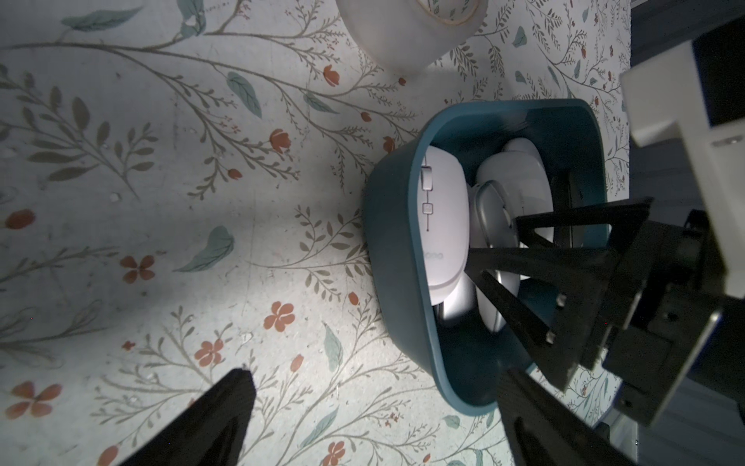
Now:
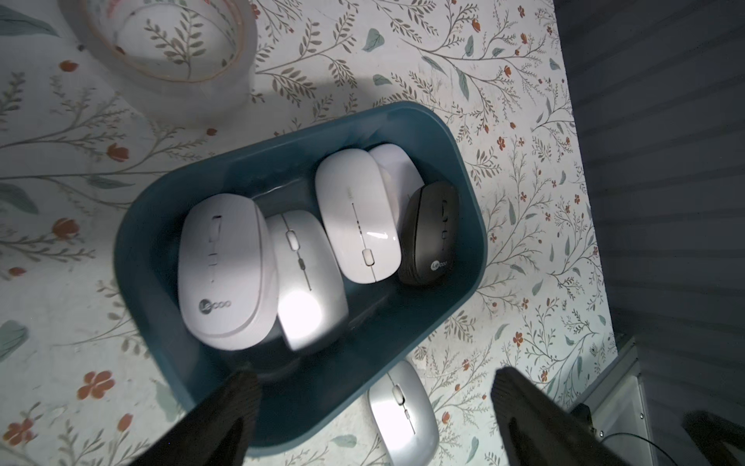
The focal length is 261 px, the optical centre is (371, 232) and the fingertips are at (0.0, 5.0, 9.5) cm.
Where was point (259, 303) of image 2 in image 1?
[462, 266]
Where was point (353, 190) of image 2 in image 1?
[524, 181]
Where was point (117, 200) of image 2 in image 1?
[324, 126]
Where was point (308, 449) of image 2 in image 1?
[426, 424]
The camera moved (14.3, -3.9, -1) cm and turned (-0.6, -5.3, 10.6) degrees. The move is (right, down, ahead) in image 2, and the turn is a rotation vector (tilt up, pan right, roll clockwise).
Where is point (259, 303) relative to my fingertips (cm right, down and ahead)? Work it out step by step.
Same point in image 1: (462, 266)
Lens distortion: small
Corrected for the turn = (462, 266) rotated by (0.6, 5.3, -10.6) degrees = (495, 244)
Disparity in x = 495 - 259 = 236 px
Pixels from centre = 495 - 371 = 124 px
Depth = (focal length · move right - pixels from centre · move ahead) / disparity = (261 · 14.3 - 124 · (-1)) / 236 = (3732.3 - (-124)) / 236 = 3856.3 / 236 = 16.3 cm
Right of the camera ≈ -7.0 cm
Down from the camera ≈ 4.2 cm
Offset = (right, down, depth) - fingertips = (-7.0, 4.2, 16.3) - (0.0, 5.0, 9.5) = (-7.0, -0.8, 6.8) cm
Is that point where the fingertips would close? no
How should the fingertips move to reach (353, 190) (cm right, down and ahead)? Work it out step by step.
Same point in image 1: (524, 181)
Lens distortion: small
Corrected for the turn = (524, 181) rotated by (0.6, 5.3, -10.6) degrees = (545, 144)
Disparity in x = 545 - 353 = 192 px
Pixels from centre = 545 - 371 = 174 px
Depth = (focal length · move right - pixels from centre · move ahead) / disparity = (261 · 14.3 - 174 · (-1)) / 192 = (3732.3 - (-174)) / 192 = 3906.3 / 192 = 20.3 cm
Right of the camera ≈ -1.4 cm
Down from the camera ≈ -3.0 cm
Offset = (right, down, depth) - fingertips = (-1.4, -3.0, 20.3) - (0.0, 5.0, 9.5) = (-1.4, -8.0, 10.8) cm
Is that point where the fingertips would close? no
